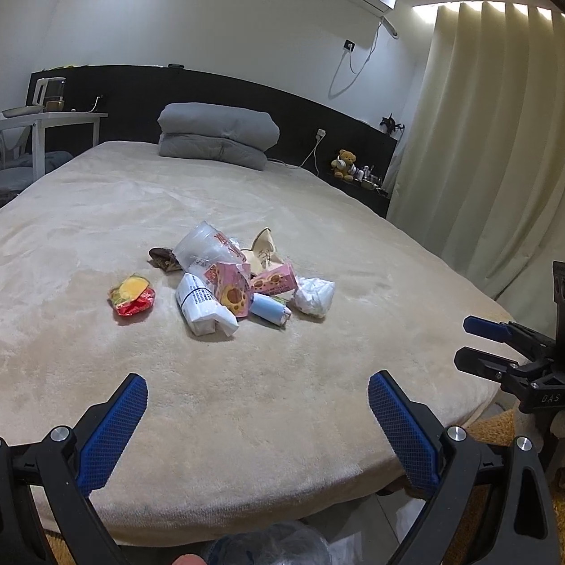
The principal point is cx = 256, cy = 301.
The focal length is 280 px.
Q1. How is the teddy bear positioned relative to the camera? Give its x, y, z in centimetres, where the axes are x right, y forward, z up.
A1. 67.7, 195.6, 109.3

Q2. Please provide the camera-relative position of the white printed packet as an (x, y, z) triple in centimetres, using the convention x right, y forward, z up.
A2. -5.5, 27.2, -0.5

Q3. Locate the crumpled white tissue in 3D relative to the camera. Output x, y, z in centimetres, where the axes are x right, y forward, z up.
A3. 6.7, 33.8, 0.7

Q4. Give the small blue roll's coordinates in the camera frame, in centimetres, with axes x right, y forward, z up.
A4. 0.9, 31.5, -1.0

